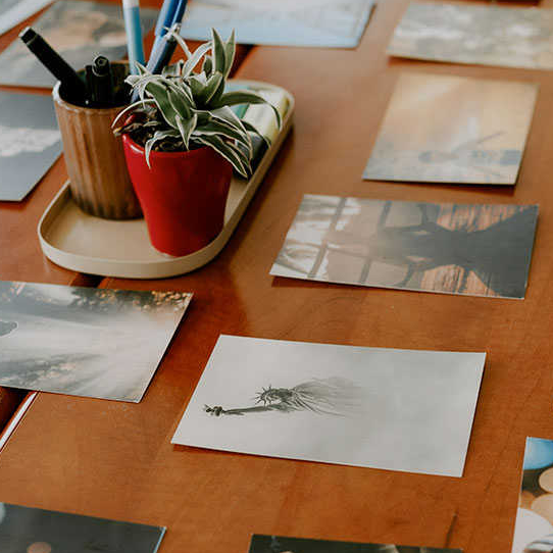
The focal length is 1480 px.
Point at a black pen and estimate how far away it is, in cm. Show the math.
Pixel: (56, 67)
Opposite edges: (23, 29), (85, 102)
Size in the image = sqrt((85 - 23)^2 + (102 - 29)^2) = 96 px
Actual size: about 6.1 cm
Distance from the camera = focal length * actual size / size in the image = 1480 * 6.1 / 96 = 94.0 cm
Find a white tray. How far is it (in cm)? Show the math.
Pixel: (133, 237)
Opposite edges: (55, 261), (290, 127)
Size in the image = sqrt((290 - 55)^2 + (261 - 127)^2) = 271 px
Actual size: about 18.0 cm
Distance from the camera = focal length * actual size / size in the image = 1480 * 18.0 / 271 = 98.3 cm
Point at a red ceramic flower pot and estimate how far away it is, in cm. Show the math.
Pixel: (180, 195)
Opposite edges: (126, 134), (205, 245)
Size in the image = sqrt((205 - 126)^2 + (245 - 134)^2) = 136 px
Actual size: about 8.6 cm
Distance from the camera = focal length * actual size / size in the image = 1480 * 8.6 / 136 = 93.6 cm
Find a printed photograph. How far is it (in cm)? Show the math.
Pixel: (335, 403)
Opposite edges: (191, 400), (472, 412)
Size in the image = sqrt((472 - 191)^2 + (412 - 400)^2) = 281 px
Actual size: about 16.4 cm
Distance from the camera = focal length * actual size / size in the image = 1480 * 16.4 / 281 = 86.4 cm
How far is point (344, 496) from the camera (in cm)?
81.8
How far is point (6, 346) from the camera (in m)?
0.915
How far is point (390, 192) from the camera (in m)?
1.021
